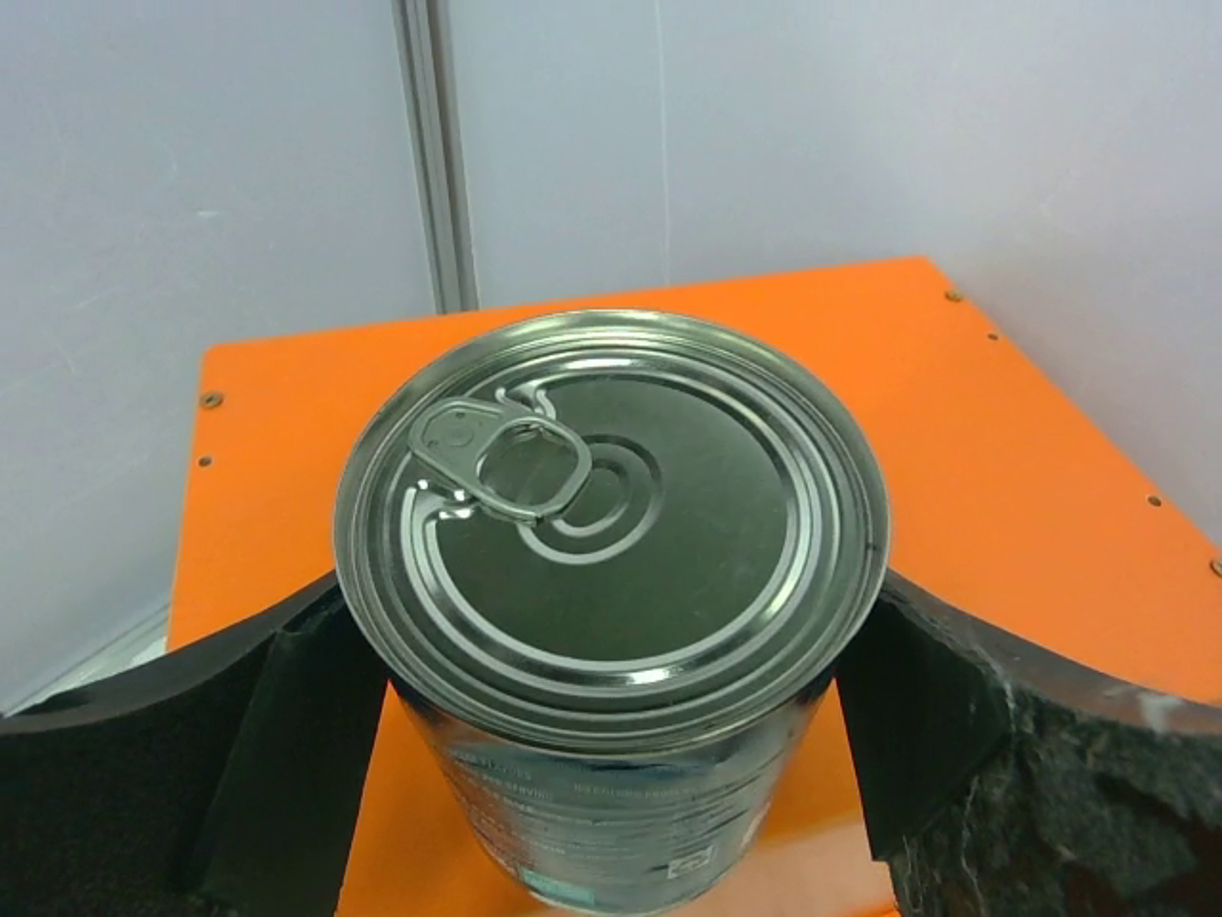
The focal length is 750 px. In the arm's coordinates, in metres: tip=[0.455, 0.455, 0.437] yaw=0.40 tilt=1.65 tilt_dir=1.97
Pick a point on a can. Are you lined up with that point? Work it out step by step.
Can: pixel (613, 524)
Where the gripper would land, going straight down: (614, 560)
Error right in the image ≈ -0.002 m
Error up in the image ≈ -0.022 m (measured parallel to the ground, though from here the point appears above the landing spot)
Image right, in the arm's axes = (cos(yaw), sin(yaw)) = (cos(0.40), sin(0.40)) = (0.921, 0.389)
Image up, in the arm's axes = (-sin(yaw), cos(yaw)) = (-0.389, 0.921)
Move = error right * image right + error up * image up = -0.002 * (0.921, 0.389) + (-0.022) * (-0.389, 0.921) = (0.007, -0.021) m
Goal = tip + move = (0.455, 0.455) + (0.007, -0.021) = (0.462, 0.434) m
Distance to move = sqrt(0.007^2 + (-0.021)^2) = 0.022 m
Lined up (within 0.02 m)? 0.022 >= 0.02, so no
